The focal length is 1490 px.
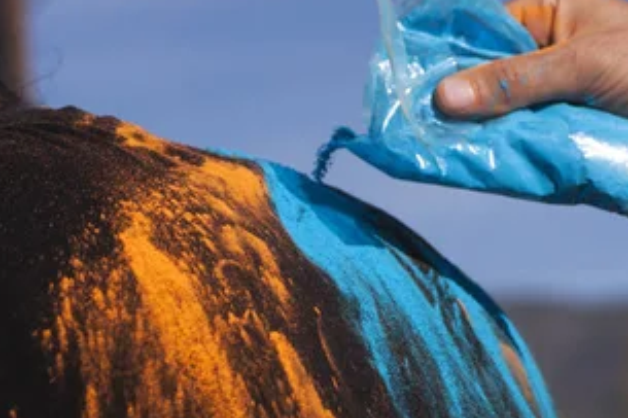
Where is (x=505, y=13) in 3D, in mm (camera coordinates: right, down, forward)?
(232, -236, 1805)

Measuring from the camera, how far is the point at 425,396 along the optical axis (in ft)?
4.74

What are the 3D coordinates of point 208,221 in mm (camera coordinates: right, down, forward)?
(-98, 12, 1393)

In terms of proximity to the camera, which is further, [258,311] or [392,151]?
[392,151]

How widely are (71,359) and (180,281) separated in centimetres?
13

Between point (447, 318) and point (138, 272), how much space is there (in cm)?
42

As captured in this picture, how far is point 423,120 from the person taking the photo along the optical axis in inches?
66.0

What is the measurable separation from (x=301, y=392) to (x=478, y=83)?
19.9 inches

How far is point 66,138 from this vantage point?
4.63ft

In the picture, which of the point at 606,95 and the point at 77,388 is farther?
the point at 606,95

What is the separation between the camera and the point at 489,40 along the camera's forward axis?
1798 mm

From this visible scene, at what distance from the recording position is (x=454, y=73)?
172 centimetres

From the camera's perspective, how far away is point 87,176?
136 centimetres

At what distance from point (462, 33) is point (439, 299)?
0.36 metres

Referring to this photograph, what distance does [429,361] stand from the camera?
1491 mm

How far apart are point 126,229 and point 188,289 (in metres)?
0.08

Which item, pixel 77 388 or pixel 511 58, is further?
pixel 511 58

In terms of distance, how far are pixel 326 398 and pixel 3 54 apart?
84 cm

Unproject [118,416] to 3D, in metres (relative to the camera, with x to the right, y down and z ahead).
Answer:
(-0.16, 0.17, 1.21)

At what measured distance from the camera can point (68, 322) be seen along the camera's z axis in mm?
1237

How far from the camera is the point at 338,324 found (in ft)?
4.66
